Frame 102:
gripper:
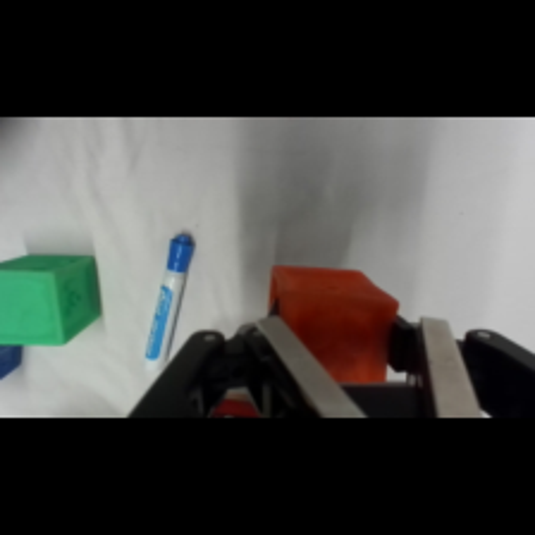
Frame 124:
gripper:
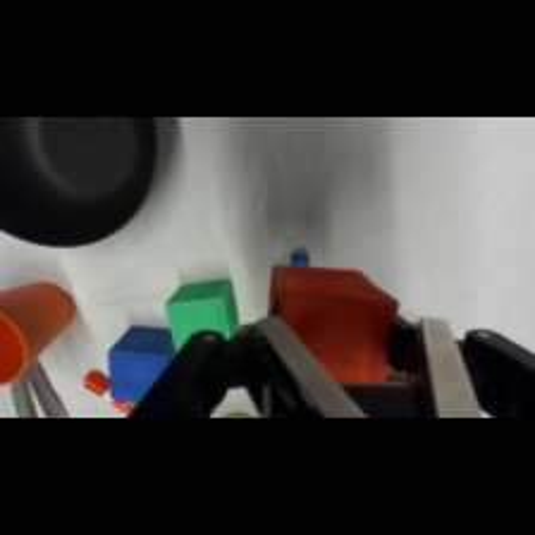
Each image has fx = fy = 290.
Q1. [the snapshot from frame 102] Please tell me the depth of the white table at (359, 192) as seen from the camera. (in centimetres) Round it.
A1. 24 cm

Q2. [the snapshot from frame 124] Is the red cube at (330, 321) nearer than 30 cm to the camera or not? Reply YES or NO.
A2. YES

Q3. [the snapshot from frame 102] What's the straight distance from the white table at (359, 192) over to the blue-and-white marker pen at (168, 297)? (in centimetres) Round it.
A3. 18 cm

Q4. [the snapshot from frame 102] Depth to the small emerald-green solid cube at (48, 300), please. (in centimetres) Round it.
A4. 20 cm

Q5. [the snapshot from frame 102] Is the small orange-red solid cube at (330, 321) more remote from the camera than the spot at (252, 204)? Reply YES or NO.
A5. NO

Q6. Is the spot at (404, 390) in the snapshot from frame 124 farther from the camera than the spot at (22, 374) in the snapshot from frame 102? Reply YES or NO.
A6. NO

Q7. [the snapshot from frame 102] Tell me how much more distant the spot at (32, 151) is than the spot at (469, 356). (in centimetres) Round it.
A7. 12 cm

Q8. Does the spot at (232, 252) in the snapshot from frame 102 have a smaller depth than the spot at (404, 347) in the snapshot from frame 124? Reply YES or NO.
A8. NO

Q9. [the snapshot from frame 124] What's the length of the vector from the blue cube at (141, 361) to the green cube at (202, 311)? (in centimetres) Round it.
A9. 8 cm

